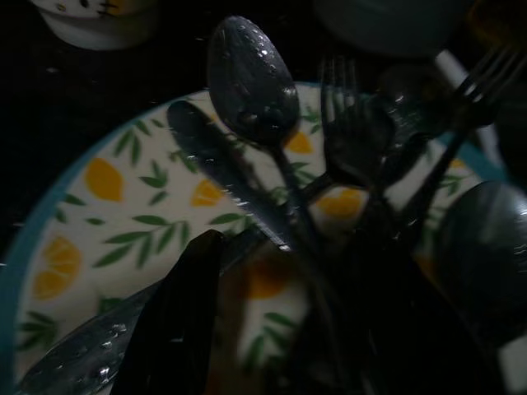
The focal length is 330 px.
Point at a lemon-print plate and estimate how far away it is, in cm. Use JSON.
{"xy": [114, 224], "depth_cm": 12.3}
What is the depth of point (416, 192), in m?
0.146
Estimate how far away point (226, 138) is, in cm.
15.2
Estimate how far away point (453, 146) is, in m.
0.162
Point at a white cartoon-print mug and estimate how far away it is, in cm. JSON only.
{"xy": [100, 25], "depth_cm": 19.1}
